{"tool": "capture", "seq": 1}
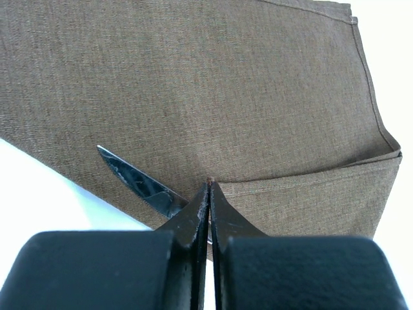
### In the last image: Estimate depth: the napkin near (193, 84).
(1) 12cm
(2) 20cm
(2) 20cm

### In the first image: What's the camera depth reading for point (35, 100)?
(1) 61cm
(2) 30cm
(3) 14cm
(3) 14cm

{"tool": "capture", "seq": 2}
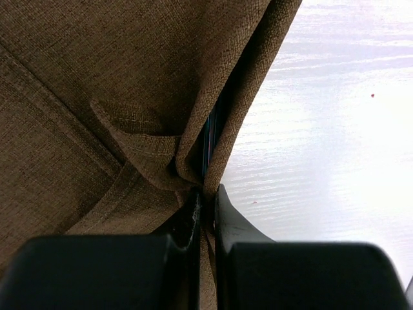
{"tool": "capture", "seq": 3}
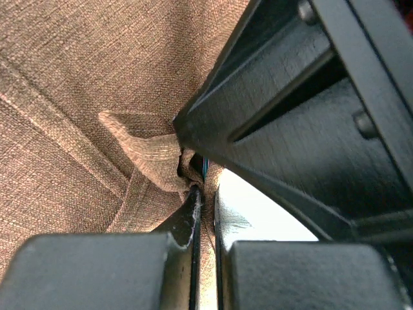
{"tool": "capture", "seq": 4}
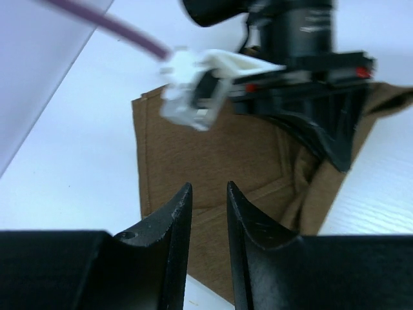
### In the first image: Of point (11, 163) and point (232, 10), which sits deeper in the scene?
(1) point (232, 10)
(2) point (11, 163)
(1) point (232, 10)

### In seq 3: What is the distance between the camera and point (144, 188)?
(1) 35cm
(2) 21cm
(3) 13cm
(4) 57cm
(3) 13cm

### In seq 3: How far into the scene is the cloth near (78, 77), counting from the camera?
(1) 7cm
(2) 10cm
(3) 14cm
(2) 10cm

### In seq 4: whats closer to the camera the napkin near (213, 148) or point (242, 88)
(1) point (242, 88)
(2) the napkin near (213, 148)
(1) point (242, 88)

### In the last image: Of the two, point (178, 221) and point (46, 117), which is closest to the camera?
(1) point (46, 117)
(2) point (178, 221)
(2) point (178, 221)

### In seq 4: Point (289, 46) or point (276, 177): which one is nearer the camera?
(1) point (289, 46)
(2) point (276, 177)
(1) point (289, 46)

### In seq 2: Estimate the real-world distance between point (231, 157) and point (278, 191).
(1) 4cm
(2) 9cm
(1) 4cm

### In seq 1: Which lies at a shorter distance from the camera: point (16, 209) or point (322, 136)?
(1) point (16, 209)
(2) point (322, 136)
(1) point (16, 209)

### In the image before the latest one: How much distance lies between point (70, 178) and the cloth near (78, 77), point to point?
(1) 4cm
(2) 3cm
(1) 4cm

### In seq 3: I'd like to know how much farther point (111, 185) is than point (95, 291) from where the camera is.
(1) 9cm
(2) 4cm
(1) 9cm

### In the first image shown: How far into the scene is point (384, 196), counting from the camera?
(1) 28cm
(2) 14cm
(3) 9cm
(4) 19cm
(1) 28cm

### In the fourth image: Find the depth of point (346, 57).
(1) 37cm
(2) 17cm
(2) 17cm

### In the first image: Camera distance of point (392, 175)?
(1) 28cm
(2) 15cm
(1) 28cm

